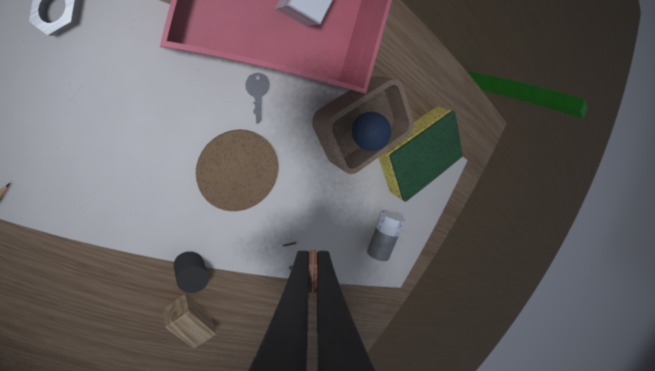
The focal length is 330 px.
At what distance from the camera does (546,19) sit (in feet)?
5.625

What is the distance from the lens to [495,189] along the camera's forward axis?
2039mm

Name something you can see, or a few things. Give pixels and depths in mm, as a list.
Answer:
- bolt (291, 243): 384 mm
- key (257, 92): 297 mm
- ball (371, 131): 330 mm
- cap (190, 272): 305 mm
- cube (306, 2): 251 mm
- tray (343, 127): 358 mm

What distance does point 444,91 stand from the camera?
1.367 feet

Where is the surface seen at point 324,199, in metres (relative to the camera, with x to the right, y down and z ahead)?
(-0.004, 0.016, 0.386)

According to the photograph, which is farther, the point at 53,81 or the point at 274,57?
the point at 274,57

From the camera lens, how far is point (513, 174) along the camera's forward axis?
210.1 centimetres

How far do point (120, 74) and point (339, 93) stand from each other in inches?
8.60

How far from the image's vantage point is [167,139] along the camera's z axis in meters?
0.275

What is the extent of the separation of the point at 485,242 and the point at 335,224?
2.213 m

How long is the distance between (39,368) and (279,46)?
499 millimetres

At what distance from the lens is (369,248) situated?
43.9cm

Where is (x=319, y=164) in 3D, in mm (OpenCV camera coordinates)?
(-9, -23, 365)

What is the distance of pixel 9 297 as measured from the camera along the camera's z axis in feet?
0.757

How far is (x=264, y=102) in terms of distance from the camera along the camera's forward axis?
0.308m

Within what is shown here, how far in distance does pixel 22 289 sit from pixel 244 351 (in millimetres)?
306

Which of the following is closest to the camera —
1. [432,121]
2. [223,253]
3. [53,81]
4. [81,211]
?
[53,81]

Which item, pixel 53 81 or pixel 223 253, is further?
pixel 223 253
